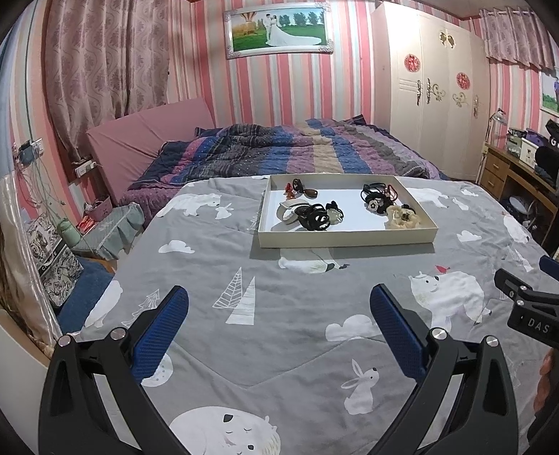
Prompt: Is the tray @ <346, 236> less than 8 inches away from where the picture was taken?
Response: No.

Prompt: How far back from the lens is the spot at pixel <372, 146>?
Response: 156.8 centimeters.

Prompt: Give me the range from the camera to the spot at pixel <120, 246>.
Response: 103.5 centimeters.

